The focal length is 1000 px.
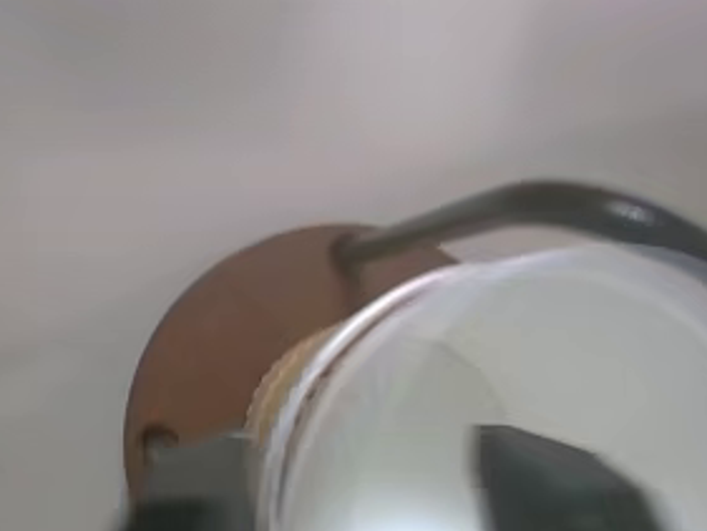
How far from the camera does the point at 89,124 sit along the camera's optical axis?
0.750ft

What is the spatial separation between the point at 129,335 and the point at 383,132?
0.079 m

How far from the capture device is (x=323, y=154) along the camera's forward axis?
0.799 feet

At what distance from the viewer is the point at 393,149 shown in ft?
0.815

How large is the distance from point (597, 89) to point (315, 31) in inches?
2.92

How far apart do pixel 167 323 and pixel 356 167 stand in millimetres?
60

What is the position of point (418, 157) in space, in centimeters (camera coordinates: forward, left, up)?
(25.0, -1.6, 2.6)

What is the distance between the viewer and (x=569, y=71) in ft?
0.858

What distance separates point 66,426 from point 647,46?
6.86 inches

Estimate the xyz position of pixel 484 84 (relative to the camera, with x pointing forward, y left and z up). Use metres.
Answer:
(0.255, -0.032, 0.044)

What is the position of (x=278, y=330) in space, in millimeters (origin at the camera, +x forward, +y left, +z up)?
(233, 18, -16)

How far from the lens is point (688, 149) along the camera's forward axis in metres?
0.270

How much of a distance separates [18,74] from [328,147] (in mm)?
74

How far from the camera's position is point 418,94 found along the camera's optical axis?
251 millimetres

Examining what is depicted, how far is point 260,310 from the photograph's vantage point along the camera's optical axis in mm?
232

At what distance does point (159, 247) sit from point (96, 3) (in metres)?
0.058

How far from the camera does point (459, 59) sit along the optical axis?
254 mm

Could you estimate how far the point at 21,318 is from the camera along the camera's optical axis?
0.727ft
